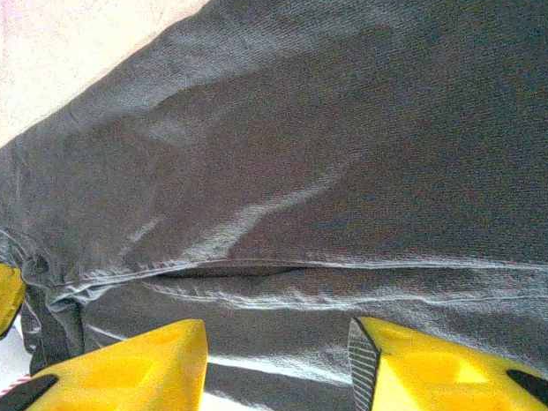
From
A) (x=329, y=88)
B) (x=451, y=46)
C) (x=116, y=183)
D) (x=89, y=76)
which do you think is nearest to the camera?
(x=451, y=46)

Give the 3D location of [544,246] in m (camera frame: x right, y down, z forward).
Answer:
(0.085, 0.013, 0.109)

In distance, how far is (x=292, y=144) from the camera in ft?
0.475

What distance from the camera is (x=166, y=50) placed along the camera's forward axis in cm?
16.3

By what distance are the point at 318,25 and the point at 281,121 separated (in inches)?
1.51

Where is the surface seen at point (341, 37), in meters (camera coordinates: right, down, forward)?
(0.023, -0.057, 0.118)

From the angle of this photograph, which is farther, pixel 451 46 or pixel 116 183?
pixel 116 183

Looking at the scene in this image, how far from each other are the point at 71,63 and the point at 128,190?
83mm

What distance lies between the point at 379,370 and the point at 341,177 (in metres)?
0.083

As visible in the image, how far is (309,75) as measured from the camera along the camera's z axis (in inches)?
5.10

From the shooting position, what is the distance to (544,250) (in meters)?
0.109

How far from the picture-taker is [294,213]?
158 millimetres

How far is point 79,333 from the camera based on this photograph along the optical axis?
0.390 m

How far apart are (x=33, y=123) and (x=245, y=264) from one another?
20.7 centimetres

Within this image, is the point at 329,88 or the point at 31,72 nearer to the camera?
the point at 329,88

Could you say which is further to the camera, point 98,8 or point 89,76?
point 89,76

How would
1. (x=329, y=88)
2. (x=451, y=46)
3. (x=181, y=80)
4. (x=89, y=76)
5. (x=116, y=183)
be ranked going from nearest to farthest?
(x=451, y=46)
(x=329, y=88)
(x=181, y=80)
(x=89, y=76)
(x=116, y=183)

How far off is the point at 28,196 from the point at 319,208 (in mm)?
304

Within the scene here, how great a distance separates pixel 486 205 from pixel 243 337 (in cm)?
16.0

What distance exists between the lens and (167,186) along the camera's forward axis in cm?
20.1

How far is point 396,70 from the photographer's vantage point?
0.113m

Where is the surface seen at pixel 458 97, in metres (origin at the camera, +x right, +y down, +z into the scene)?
(0.057, -0.033, 0.106)

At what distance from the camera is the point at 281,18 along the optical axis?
0.127m
